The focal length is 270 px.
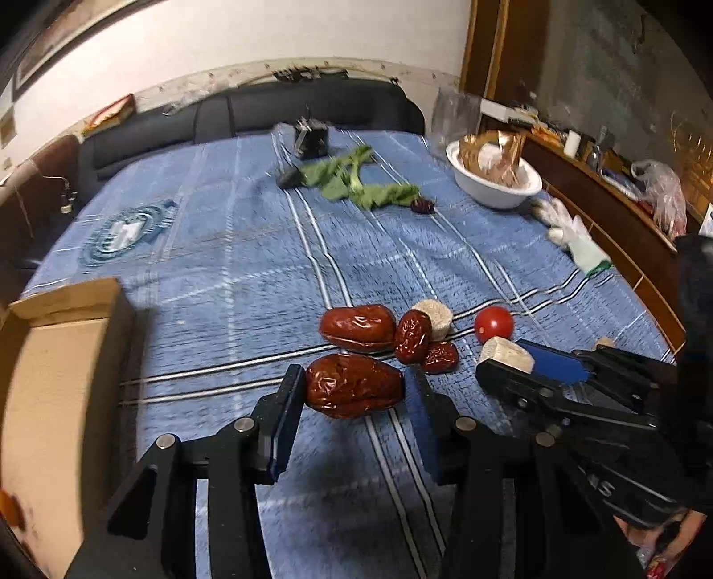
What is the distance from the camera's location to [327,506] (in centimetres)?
10.8

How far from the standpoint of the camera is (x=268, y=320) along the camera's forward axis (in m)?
0.184

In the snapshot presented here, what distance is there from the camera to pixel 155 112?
0.809m

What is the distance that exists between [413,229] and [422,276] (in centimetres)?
7.2

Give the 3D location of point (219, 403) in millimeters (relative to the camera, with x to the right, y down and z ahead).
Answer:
(-80, 61, 140)

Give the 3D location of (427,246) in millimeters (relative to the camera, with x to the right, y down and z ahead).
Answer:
(70, -51, 255)

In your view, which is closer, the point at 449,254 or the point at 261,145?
the point at 449,254

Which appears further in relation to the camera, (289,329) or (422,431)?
(289,329)

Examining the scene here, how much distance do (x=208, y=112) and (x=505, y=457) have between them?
1373mm

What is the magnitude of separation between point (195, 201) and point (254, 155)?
172mm

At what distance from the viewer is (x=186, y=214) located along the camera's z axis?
0.896ft

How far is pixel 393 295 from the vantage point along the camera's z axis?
0.206 metres

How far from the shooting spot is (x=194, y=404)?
136mm

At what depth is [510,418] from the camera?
144 mm

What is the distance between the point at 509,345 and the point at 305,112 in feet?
4.043

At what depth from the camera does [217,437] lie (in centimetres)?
6.9

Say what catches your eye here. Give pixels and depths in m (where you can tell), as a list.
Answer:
- open cardboard box (49,379)
- large wrinkled red date (354,385): 0.106 m
- red tomato (493,323): 0.169 m

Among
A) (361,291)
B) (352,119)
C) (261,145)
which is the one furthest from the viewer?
(352,119)
